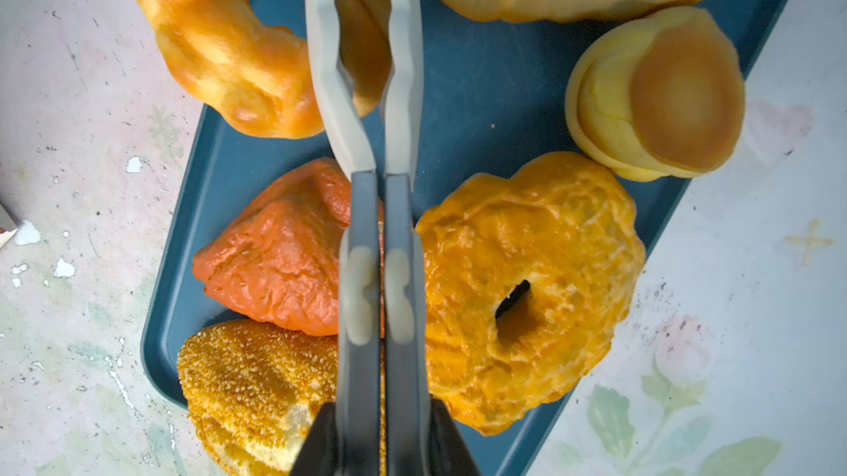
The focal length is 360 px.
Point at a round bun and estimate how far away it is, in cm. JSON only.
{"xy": [539, 228], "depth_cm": 15.9}
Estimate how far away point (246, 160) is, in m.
0.225
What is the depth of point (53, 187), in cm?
24.6
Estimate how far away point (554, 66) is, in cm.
19.7
